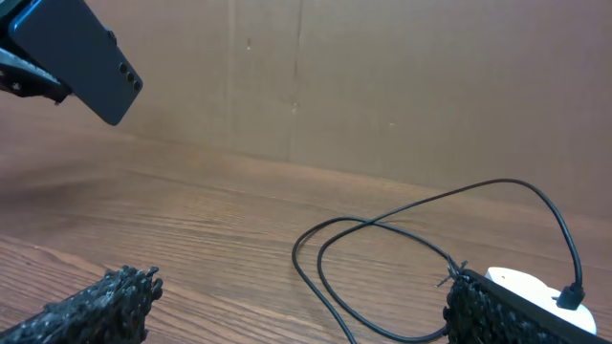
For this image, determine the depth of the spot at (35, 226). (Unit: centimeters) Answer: 40.7 centimeters
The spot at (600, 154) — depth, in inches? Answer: 20.4 inches
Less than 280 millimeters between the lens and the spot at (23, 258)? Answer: No
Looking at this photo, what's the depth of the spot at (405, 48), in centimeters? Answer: 53.4 centimeters
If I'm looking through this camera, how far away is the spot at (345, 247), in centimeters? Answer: 42.0 centimeters
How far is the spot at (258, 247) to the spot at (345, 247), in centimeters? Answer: 11.7 centimeters
